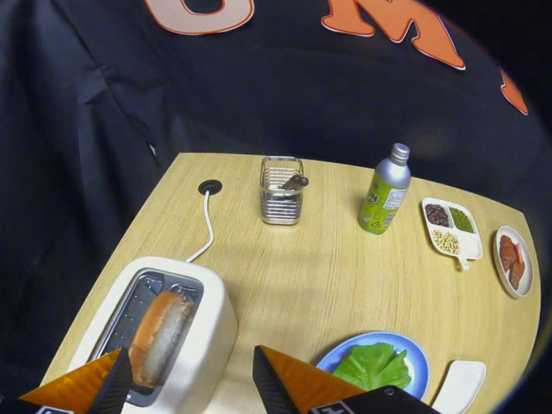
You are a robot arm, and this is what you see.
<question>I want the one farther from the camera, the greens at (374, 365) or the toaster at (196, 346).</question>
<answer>greens</answer>
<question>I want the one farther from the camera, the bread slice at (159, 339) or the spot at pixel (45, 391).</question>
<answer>bread slice at (159, 339)</answer>
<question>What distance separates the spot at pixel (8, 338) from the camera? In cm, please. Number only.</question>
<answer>27.7</answer>
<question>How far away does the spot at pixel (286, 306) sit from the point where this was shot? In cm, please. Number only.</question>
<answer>38.6</answer>
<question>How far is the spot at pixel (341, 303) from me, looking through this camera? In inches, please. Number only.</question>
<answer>15.4</answer>
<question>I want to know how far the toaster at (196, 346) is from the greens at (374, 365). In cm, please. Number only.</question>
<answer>26.1</answer>
